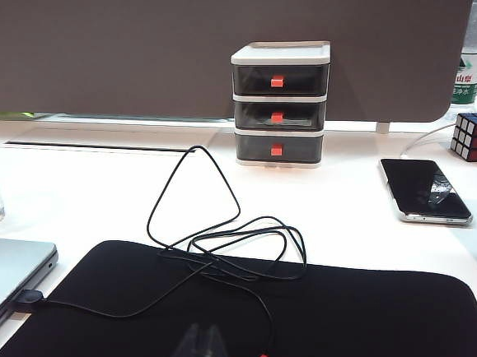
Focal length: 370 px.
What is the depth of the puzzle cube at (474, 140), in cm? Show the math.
Physical size ≈ 7.2 cm
Opposite edges: (474, 113), (474, 161)
Size in pixels = 161 - 113 = 48 px
Depth = focal length * physical size / size in pixels = 370 * 7.2 / 48 = 55.5 cm
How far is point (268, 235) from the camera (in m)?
0.40
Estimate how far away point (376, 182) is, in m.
0.50
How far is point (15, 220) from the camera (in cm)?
45.4
